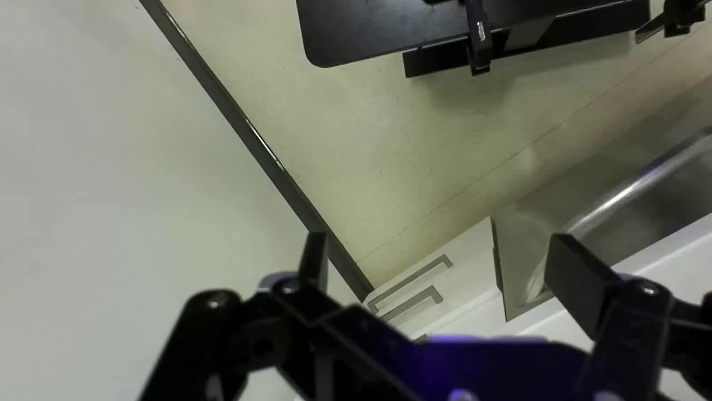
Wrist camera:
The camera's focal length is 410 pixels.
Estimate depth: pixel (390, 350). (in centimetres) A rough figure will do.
About 8 centimetres
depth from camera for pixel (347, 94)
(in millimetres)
About 1231 millimetres
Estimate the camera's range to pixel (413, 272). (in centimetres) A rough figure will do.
About 109 centimetres
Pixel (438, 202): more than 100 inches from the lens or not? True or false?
False
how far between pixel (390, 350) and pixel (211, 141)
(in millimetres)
About 1154 millimetres
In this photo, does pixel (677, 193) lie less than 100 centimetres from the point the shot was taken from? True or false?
True
